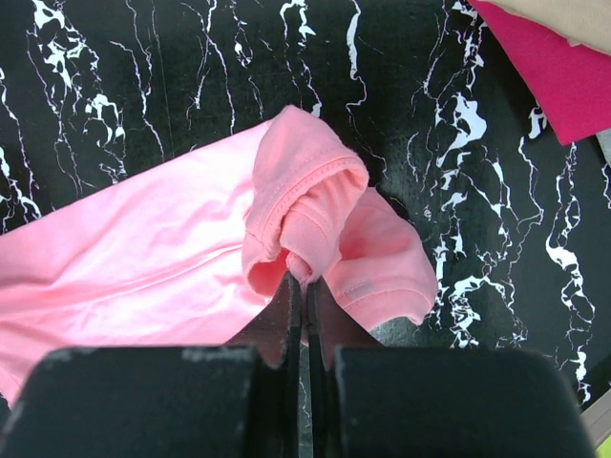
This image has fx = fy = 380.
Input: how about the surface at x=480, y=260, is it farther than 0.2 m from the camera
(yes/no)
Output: yes
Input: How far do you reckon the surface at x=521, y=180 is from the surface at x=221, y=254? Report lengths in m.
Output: Estimated: 0.266 m.
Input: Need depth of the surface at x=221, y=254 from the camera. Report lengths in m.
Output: Its depth is about 0.347 m.
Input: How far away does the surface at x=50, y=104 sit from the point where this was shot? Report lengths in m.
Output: That's 0.336 m.
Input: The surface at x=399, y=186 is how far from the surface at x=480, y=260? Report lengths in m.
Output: Just about 0.096 m.
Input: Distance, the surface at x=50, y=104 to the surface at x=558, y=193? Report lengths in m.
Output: Best guess: 0.449 m.
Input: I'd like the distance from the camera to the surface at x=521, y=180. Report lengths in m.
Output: 0.303 m.
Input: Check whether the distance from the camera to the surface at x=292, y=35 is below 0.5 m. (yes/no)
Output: yes
